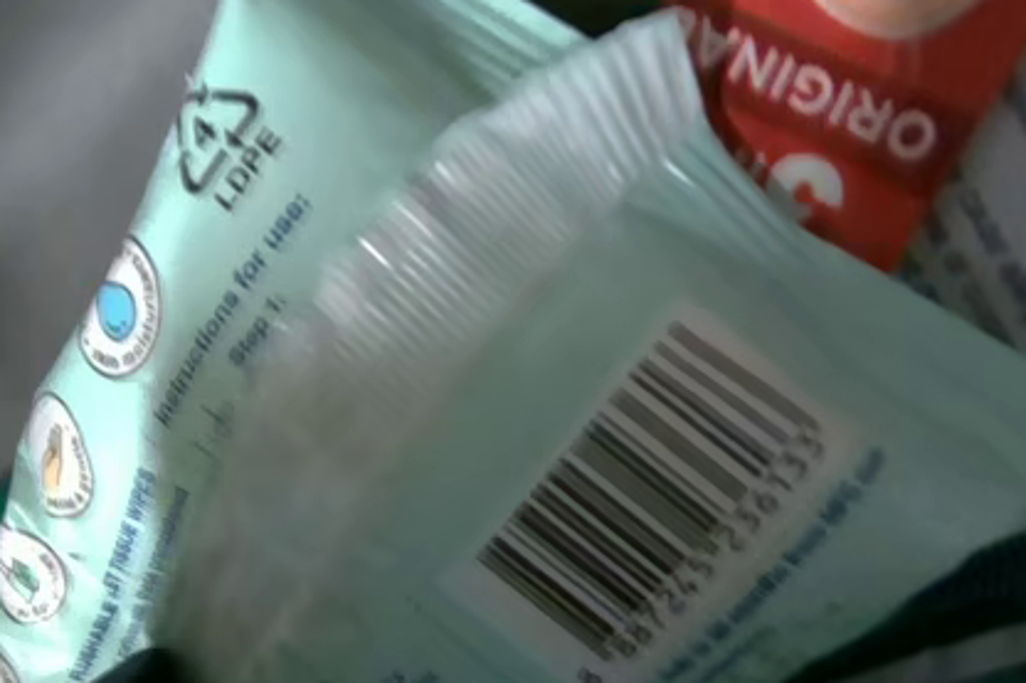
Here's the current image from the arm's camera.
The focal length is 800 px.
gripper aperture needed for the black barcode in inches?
0.7 inches.
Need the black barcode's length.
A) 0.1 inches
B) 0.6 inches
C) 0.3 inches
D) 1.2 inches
D) 1.2 inches
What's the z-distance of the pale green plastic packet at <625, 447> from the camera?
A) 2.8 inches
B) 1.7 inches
A) 2.8 inches
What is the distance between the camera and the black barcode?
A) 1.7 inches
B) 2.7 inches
B) 2.7 inches
